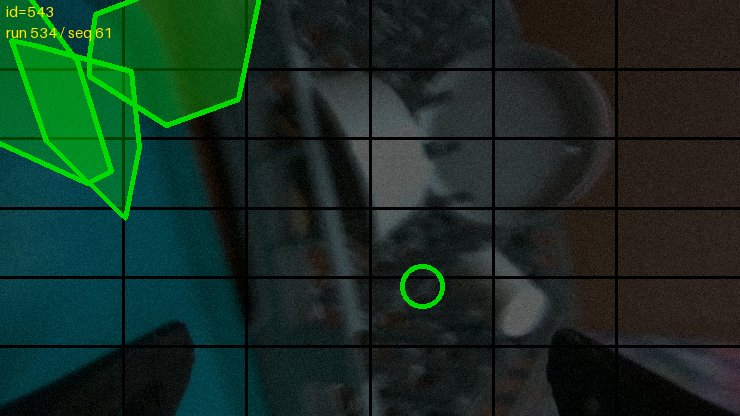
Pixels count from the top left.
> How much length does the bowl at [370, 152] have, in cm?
It's 9.7 centimetres long.
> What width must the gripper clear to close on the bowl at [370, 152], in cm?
Maybe 5.6 centimetres.
